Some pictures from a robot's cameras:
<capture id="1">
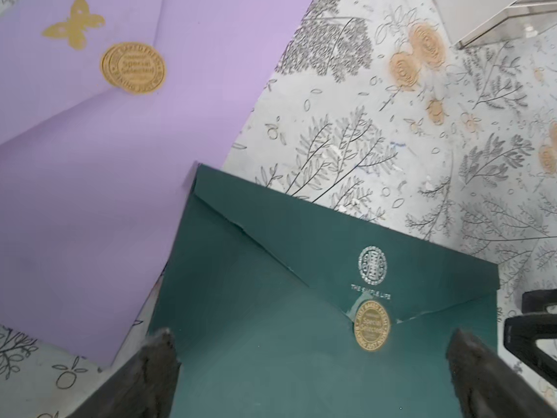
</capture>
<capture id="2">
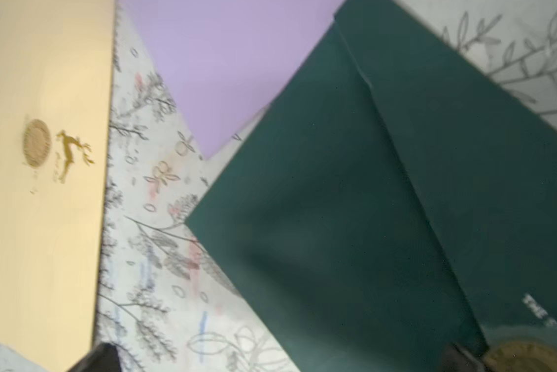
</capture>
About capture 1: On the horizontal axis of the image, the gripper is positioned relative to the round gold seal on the right.
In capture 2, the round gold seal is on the right.
